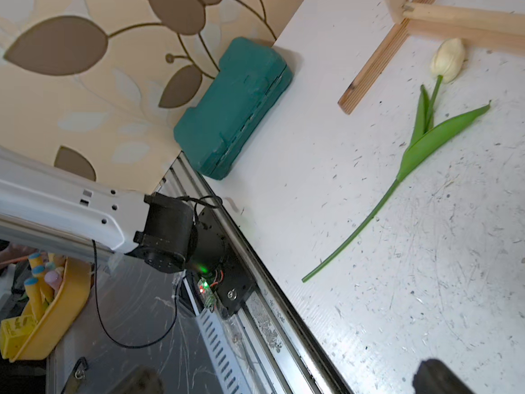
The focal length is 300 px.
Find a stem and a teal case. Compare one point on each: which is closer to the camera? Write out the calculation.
Stem: pixel (396, 183), depth ≈ 35.0 cm
Teal case: pixel (215, 126), depth ≈ 54.8 cm
Comparison: 35.0 < 54.8
Answer: stem
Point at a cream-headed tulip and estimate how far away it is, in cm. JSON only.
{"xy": [447, 62], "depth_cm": 33.7}
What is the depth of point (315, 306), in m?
0.364
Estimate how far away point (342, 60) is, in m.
0.482
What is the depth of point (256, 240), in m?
0.460
